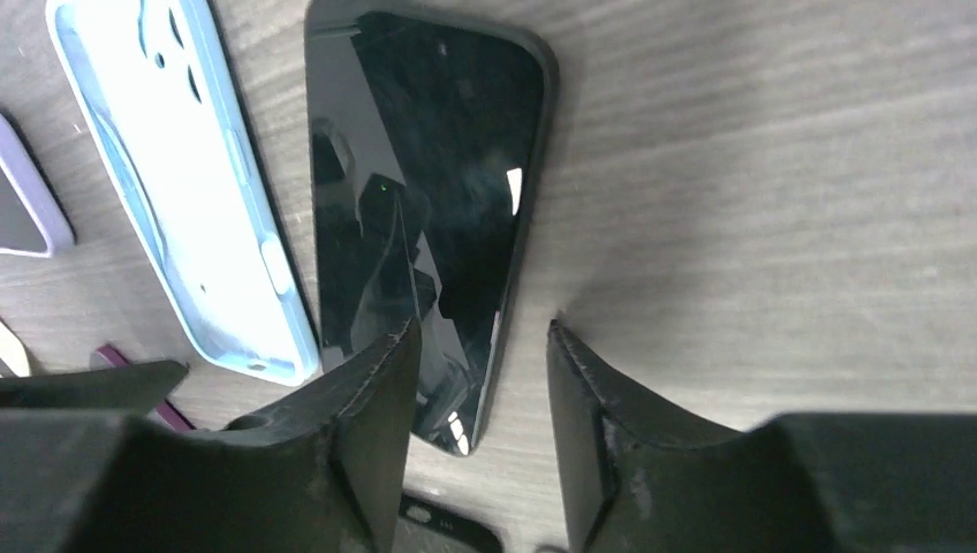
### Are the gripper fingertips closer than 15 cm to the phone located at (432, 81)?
Yep

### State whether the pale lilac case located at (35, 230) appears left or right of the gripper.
left

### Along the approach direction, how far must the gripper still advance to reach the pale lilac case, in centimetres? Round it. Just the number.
9

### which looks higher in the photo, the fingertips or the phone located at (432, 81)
The phone located at (432, 81)

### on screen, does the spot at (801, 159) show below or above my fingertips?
Above

